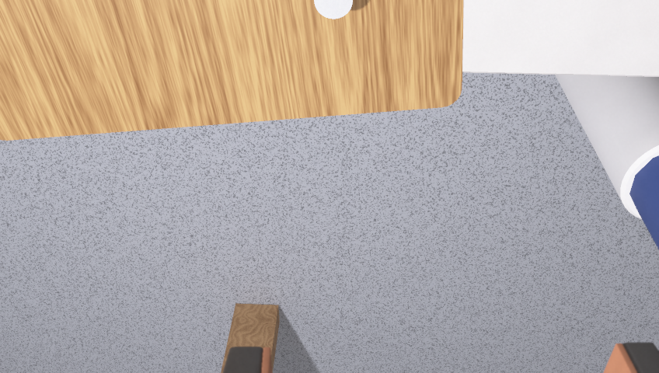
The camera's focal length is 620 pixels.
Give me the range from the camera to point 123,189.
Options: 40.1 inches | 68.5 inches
68.5 inches
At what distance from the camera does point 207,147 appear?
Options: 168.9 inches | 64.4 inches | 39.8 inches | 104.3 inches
64.4 inches
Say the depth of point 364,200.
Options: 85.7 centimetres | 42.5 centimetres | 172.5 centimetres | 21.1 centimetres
172.5 centimetres
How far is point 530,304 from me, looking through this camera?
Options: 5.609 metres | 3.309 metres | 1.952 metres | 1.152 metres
1.952 metres
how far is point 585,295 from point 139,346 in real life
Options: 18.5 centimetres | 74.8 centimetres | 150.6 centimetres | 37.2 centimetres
150.6 centimetres
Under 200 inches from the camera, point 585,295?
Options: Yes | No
Yes
